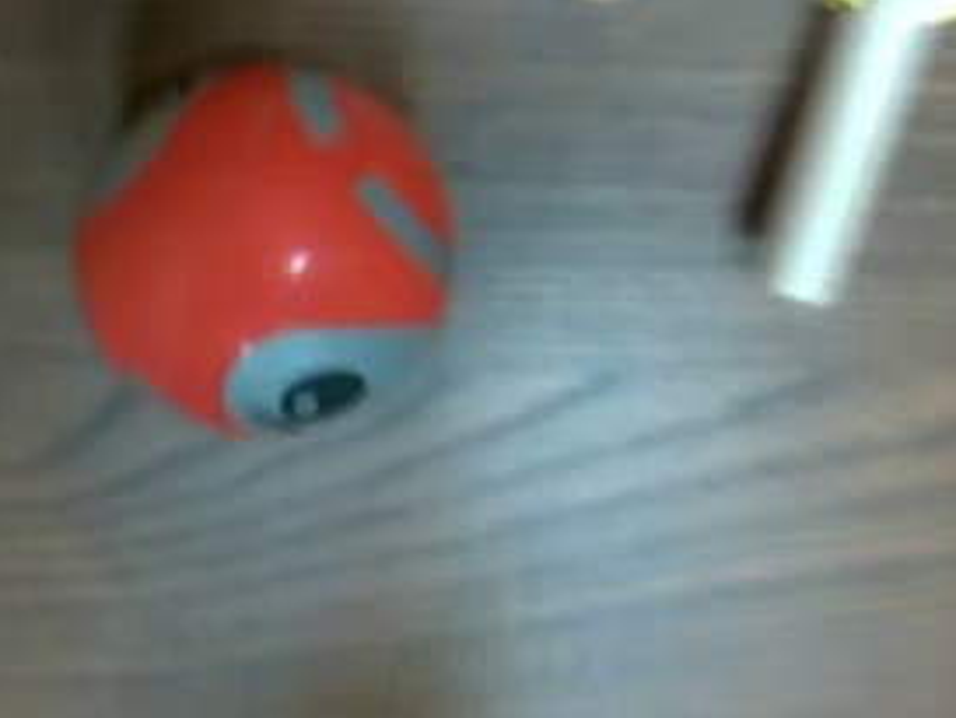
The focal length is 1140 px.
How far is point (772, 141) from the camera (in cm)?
21.0
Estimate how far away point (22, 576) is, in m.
0.243
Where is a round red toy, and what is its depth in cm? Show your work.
Location: (264, 243)
Edges: (190, 415), (355, 86)
Apparent size = √((355 - 190)² + (415 - 86)²) = 368 px
True size ≈ 5.4 cm
Distance = focal length · true size / apparent size = 1140 · 5.4 / 368 = 16.7 cm
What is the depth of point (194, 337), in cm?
15.7
